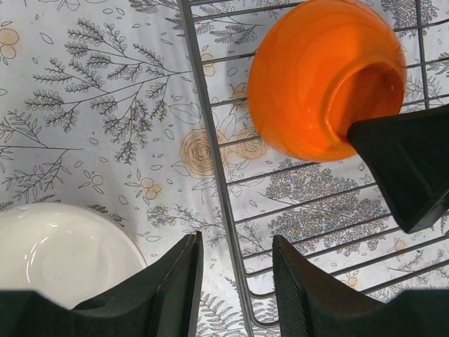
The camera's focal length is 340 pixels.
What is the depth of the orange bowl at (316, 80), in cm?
21.4
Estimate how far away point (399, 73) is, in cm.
20.9
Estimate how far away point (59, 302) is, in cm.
26.2
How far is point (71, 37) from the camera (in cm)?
24.3
